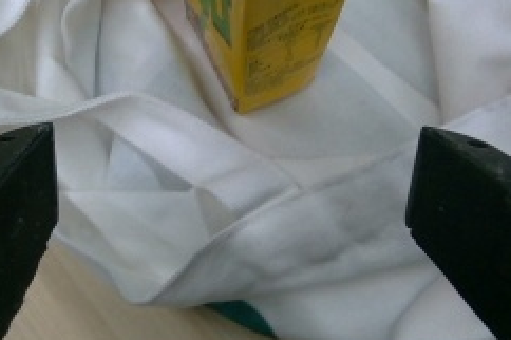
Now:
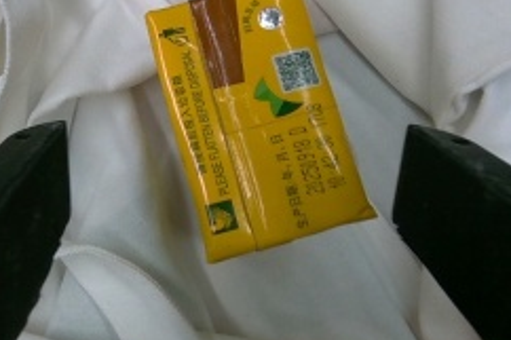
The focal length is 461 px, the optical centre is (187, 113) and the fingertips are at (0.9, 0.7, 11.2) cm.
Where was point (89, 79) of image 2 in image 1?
out of view
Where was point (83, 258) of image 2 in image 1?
[129, 113]
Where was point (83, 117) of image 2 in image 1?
[110, 11]
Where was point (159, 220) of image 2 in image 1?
[191, 82]
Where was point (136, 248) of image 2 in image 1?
[175, 100]
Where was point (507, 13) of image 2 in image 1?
out of view
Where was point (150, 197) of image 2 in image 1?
[180, 64]
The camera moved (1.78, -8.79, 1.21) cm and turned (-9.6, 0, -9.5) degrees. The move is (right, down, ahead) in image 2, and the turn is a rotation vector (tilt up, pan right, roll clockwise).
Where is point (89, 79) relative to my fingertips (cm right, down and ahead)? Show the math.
Match in image 1: out of view, so can't triangulate
Estimated depth ≈ 18.2 cm
Right of the camera = (x − centre x) × depth / focal length = (89 − 187) × 18.2 / 461 = -3.9 cm
Down from the camera = (y − centre y) × depth / focal length = (79 − 113) × 18.2 / 461 = -1.3 cm
From the fingertips = (right, down, depth) − fingertips = (-3.9, -1.3, 18.2) − (0.9, 0.7, 11.2) = (-4.8, -2.0, 7.0) cm
Would the fingertips close on that exact spot? no
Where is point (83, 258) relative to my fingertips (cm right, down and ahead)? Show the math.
Match in image 1: (129, 113)
Lens distortion: small
Corrected for the turn = (129, 113) rotated by (9.6, 0, 9.5) degrees = (135, 26)
Disparity in y = 26 − 258 = -232 px
Pixels from centre = 26 − 113 = -87 px
Depth = (focal length × move down − pixels from centre × move ahead) / disparity = (461 × (-8.79) − (-87) × 1.21) / (-232) = (-4052.19 − (-105.27)) / (-232) = -3946.92 / (-232) = 17.0 cm
Right of the camera = (x − centre x) × depth / focal length = (83 − 187) × 17.0 / 461 = -3.8 cm
Down from the camera = (y − centre y) × depth / focal length = (258 − 113) × 17.0 / 461 = 5.3 cm
From the fingertips = (right, down, depth) − fingertips = (-3.8, 5.3, 17.0) − (0.9, 0.7, 11.2) = (-4.7, 4.6, 5.8) cm
Would the fingertips close on that exact spot? no
